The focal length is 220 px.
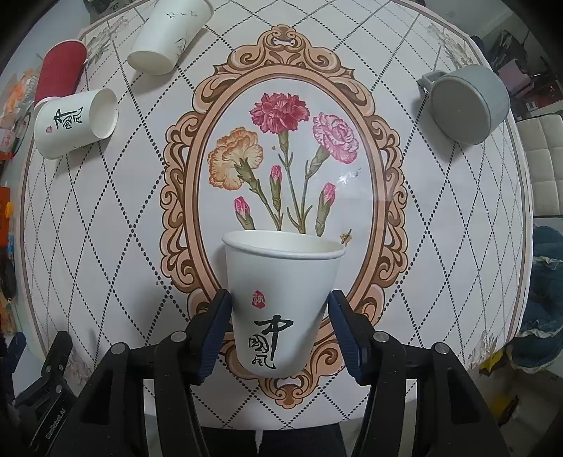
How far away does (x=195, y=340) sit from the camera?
7.1 centimetres

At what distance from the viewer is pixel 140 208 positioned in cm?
15.8

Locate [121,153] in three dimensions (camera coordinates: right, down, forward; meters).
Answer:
(-0.150, -0.082, 0.154)

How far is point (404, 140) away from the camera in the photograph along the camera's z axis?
0.17 meters

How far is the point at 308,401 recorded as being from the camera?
17.2 cm

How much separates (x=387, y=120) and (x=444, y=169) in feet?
0.27

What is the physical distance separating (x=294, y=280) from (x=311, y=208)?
0.08m

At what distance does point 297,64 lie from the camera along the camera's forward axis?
159 mm

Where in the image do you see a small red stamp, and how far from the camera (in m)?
(258,300), 0.102 m

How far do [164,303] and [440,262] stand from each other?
26.1cm

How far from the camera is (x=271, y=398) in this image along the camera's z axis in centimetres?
17.0

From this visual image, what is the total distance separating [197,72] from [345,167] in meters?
0.17

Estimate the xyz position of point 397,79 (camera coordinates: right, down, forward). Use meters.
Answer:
(0.129, -0.175, 0.163)

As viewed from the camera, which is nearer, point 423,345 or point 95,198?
point 95,198

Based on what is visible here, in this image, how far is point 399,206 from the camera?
0.17m

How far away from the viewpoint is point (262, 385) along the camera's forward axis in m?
0.17
